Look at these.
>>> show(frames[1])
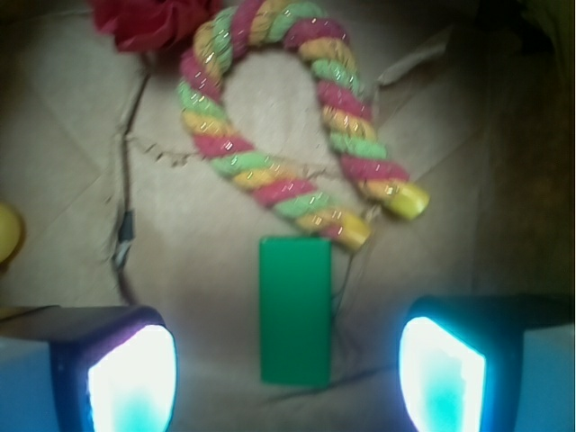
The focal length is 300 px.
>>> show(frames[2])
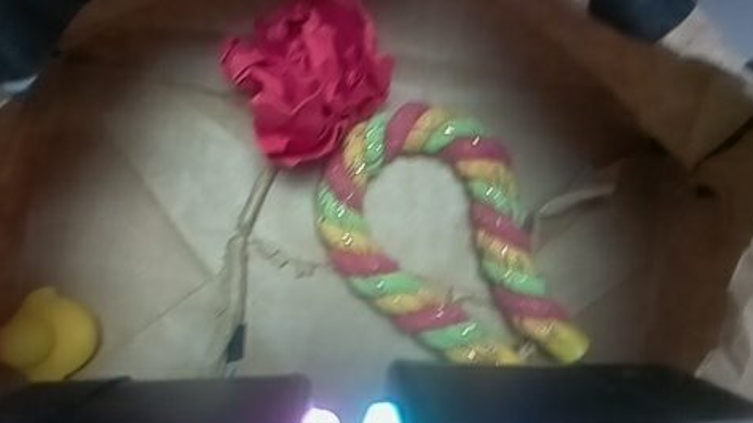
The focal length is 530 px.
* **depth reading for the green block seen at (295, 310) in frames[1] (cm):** 11.9
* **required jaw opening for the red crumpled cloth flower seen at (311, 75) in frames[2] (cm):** 4.7
